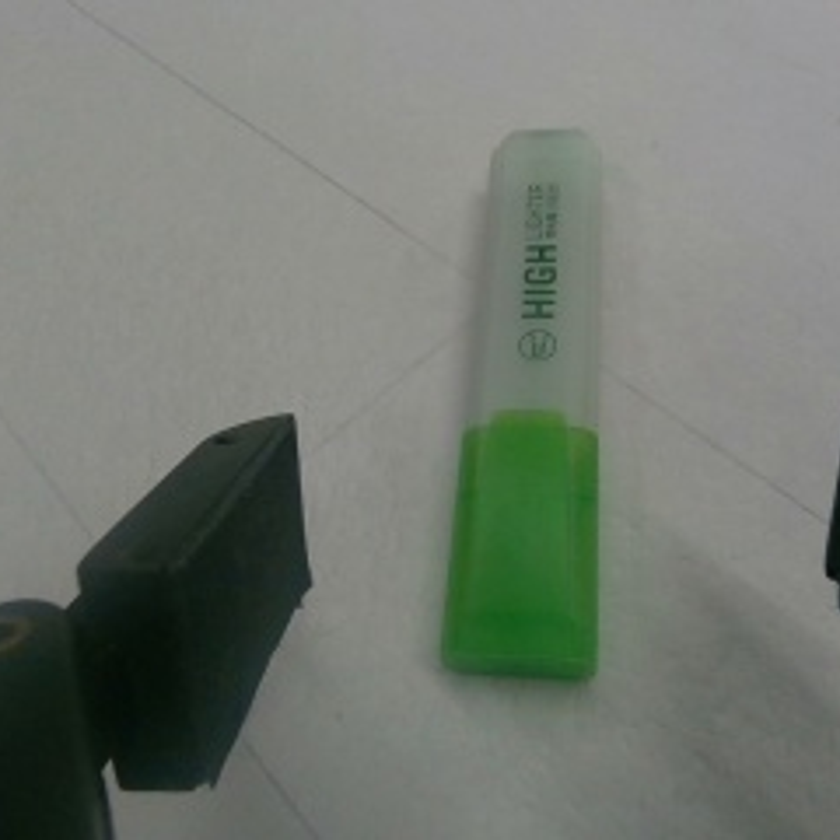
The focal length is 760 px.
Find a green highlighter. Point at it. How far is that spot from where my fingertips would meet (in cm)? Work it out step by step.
Where the fingertips would meet: at (559, 463), depth ≈ 11.2 cm
Green highlighter: at (526, 411), depth ≈ 13.2 cm
Forward = object depth - fingertip depth = 13.2 - 11.2 = 2.0 cm
Right of the fingertips ≈ -0.4 cm
Down from the fingertips ≈ -0.8 cm
Total distance = √(forward² + right² + down²) = √(2.0² + (-0.4)² + (-0.8)²) = 2.2 cm
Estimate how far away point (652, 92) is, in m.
0.200
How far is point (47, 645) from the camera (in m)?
0.061
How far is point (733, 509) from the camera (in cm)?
13.5
